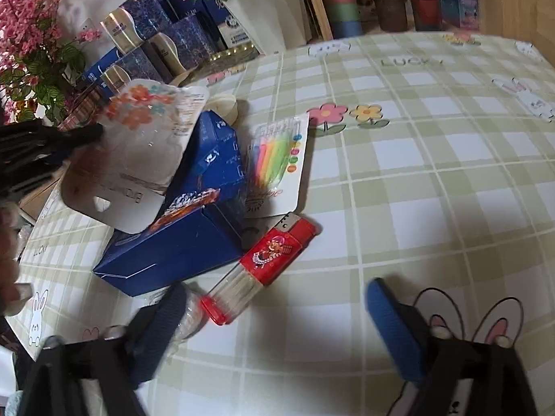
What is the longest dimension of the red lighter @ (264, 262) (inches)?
3.3 inches
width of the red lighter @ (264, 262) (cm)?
2.3 centimetres
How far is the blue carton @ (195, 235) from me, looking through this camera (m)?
0.141 metres
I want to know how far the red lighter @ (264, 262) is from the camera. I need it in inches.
5.7 inches
